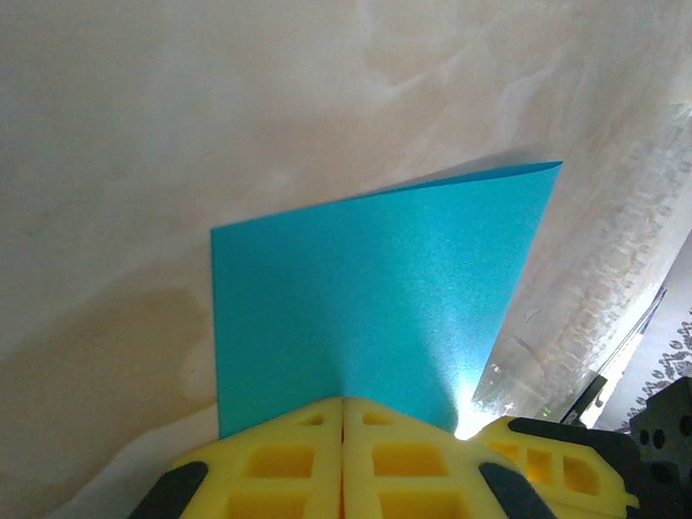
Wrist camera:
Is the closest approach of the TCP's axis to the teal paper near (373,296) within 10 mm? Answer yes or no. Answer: No
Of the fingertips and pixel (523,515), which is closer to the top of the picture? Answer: The fingertips
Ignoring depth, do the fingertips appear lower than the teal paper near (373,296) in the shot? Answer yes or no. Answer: Yes
